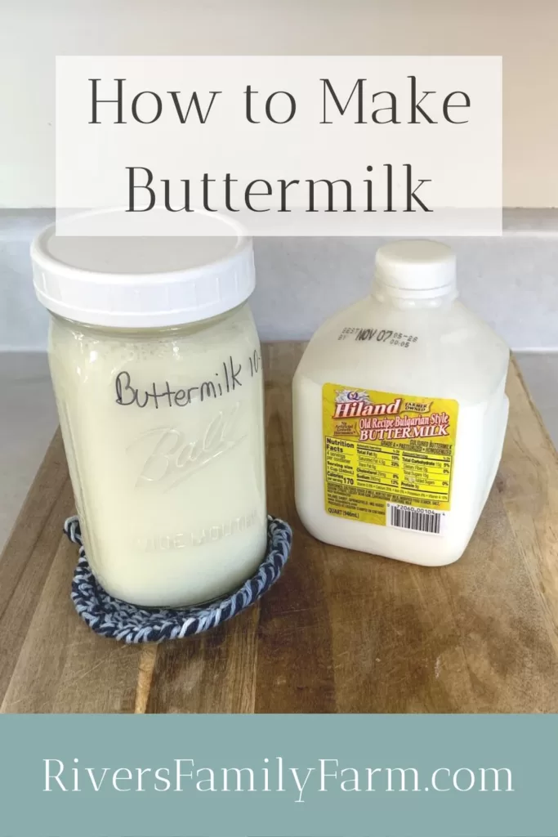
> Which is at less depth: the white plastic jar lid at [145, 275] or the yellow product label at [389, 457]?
the white plastic jar lid
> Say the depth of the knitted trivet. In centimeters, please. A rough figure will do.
about 58cm
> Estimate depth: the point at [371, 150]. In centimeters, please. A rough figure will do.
about 80cm
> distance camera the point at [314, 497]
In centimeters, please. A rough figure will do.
about 63cm
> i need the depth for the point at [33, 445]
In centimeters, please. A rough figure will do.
about 79cm
